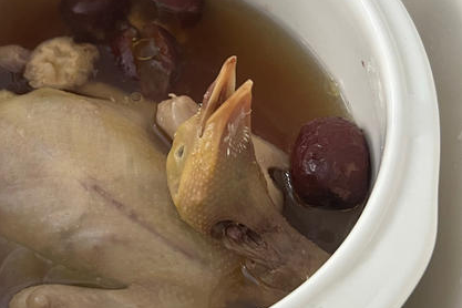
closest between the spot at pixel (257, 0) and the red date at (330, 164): the red date at (330, 164)
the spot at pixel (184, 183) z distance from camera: 283mm
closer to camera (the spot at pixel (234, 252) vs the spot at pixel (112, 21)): the spot at pixel (234, 252)
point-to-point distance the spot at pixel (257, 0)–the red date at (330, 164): 63mm
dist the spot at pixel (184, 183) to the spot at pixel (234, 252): 22mm
